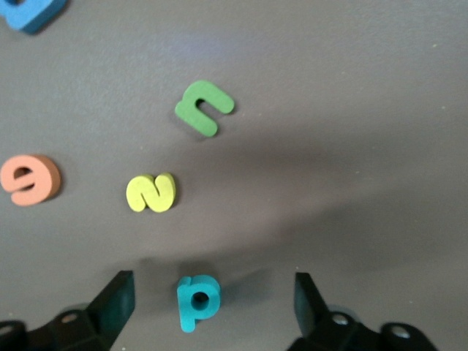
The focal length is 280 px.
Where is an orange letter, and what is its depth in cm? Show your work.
Location: (28, 175)
Endpoints: (5, 190), (54, 165)
Size in pixels = sqrt((54 - 5)^2 + (190 - 165)^2) = 55 px
True size: about 2.7 cm
Depth = focal length * true size / size in pixels = 280 * 2.7 / 55 = 13.7 cm
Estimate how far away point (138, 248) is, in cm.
16.2
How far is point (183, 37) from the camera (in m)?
0.143
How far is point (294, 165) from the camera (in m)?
0.158
